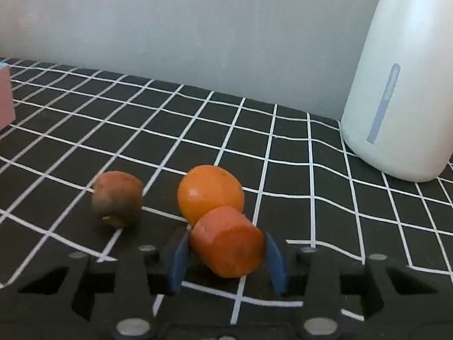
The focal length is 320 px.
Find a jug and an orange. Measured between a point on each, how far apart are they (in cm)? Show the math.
Jug: at (418, 76), depth ≈ 22.3 cm
Orange: at (208, 187), depth ≈ 17.3 cm
Difference across the image ≈ 18.8 cm
Depth difference = 22.3 − 17.3 = 5.0 cm
Straight-line distance = √(difference across the image² + depth difference²) = √(18.8² + 5.0²) = 19.5 cm
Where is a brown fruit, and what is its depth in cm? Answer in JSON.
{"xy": [118, 191], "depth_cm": 16.5}
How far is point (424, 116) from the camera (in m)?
0.233
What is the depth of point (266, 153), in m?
0.275
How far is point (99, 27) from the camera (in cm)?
38.4
